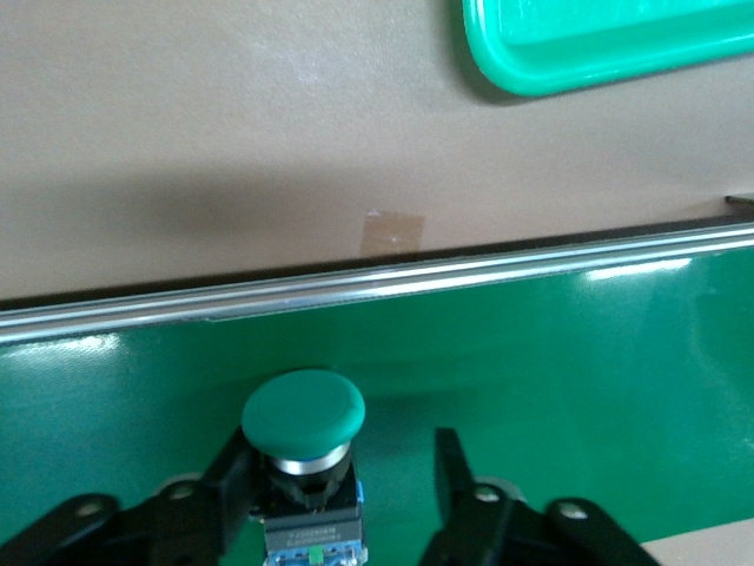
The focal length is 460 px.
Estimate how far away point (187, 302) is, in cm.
15.5
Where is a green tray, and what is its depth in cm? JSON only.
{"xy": [537, 47], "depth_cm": 19.9}
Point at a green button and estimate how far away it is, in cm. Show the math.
Pixel: (304, 413)
Edges: (249, 441), (356, 388)
Apparent span = √((356 - 249)² + (441 - 388)²) = 119 px
Actual span ≈ 3.7 cm
Depth = focal length · actual span / apparent span = 460 · 3.7 / 119 = 14.3 cm
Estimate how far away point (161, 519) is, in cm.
10.4
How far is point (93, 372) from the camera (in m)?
0.149
